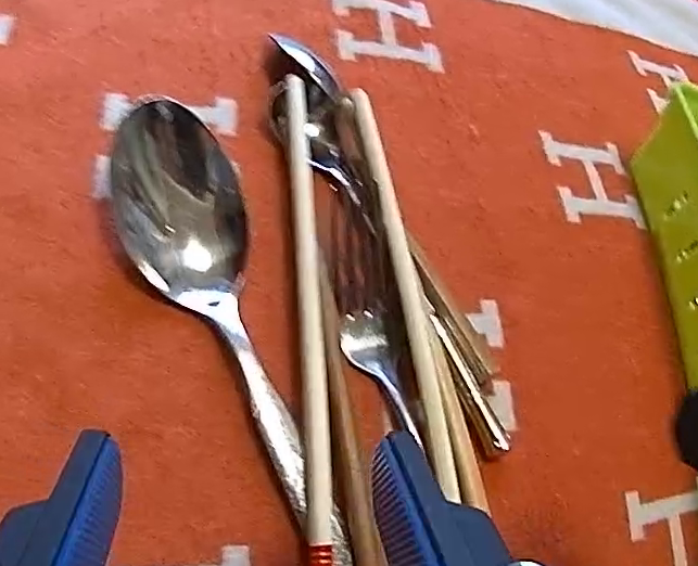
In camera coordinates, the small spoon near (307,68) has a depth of 22.7 cm.
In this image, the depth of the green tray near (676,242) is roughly 24.9 cm.
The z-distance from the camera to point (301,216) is 19.9 cm.
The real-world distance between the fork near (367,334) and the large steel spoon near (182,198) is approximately 6.7 cm.
